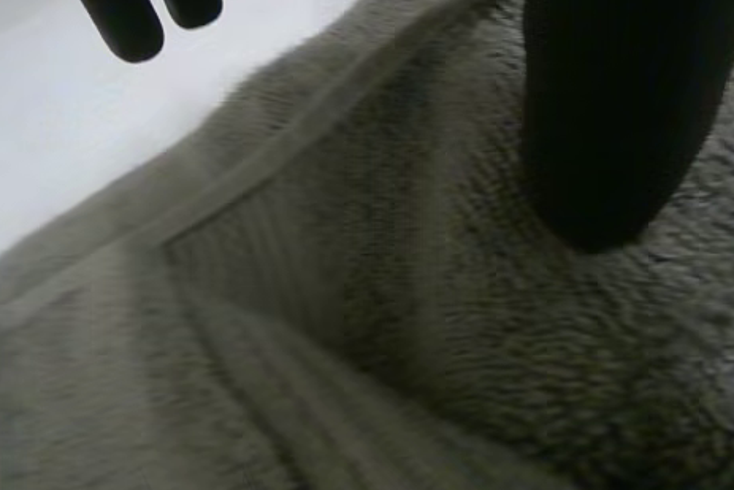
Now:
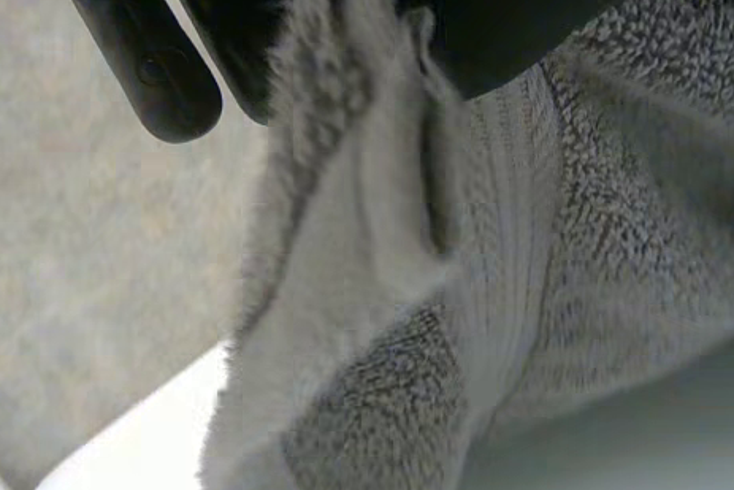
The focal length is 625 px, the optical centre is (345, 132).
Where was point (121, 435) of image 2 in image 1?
out of view
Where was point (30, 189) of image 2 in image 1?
out of view
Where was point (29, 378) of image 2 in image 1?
out of view
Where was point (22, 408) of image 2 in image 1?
out of view
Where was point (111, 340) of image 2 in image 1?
out of view
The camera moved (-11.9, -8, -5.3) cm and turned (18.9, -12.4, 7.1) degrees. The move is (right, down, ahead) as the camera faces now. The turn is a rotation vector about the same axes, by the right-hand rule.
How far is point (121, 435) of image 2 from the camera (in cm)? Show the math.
Same point in image 1: out of view, so can't triangulate
Estimated depth ≈ 60.6 cm
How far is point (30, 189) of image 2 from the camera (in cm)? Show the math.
Same point in image 1: out of view, so can't triangulate
Estimated depth ≈ 60.8 cm
